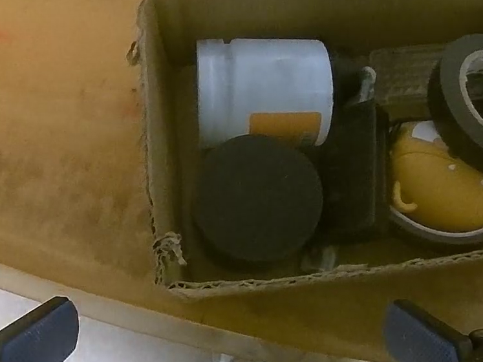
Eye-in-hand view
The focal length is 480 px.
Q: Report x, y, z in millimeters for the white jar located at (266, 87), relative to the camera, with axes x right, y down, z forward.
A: (15, -47, 210)
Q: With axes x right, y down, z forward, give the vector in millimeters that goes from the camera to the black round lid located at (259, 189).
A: (12, -2, 207)
